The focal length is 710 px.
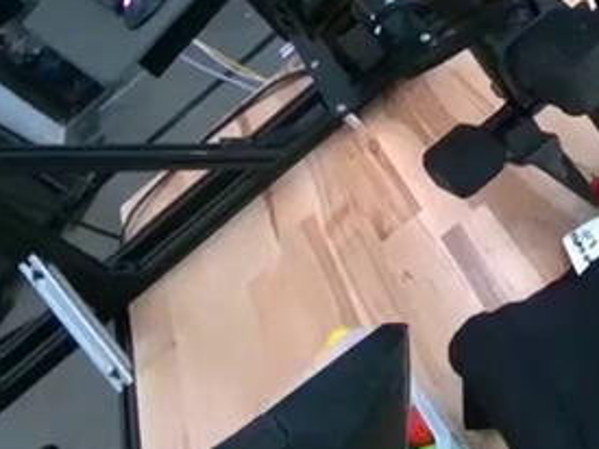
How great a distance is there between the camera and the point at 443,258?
531 millimetres

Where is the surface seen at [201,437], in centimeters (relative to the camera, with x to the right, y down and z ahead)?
(-7.6, 17.2, 60.1)

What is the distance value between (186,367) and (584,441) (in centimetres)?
39.7

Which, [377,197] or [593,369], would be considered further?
[377,197]

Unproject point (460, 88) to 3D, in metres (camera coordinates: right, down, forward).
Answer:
(0.148, -0.126, 0.639)

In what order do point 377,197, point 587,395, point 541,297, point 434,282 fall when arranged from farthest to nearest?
1. point 377,197
2. point 434,282
3. point 541,297
4. point 587,395

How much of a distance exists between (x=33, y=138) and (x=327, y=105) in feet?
10.87

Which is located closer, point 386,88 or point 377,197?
point 377,197

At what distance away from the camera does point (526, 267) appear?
47.2 cm

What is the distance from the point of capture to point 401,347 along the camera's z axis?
0.315 ft

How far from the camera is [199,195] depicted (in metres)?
0.80

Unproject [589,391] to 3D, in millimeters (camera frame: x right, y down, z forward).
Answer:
(162, 94, 372)

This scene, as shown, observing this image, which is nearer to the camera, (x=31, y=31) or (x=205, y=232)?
(x=205, y=232)

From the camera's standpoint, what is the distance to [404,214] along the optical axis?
591 mm

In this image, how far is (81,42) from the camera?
48.45 inches

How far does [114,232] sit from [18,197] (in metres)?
0.16

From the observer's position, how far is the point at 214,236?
771 millimetres

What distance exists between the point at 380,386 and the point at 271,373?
0.52m

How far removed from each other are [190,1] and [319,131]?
443mm

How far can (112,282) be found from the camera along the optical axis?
0.79m

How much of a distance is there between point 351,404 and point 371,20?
66.9 cm

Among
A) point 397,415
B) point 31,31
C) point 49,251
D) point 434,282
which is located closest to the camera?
point 397,415

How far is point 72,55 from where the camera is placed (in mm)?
1218
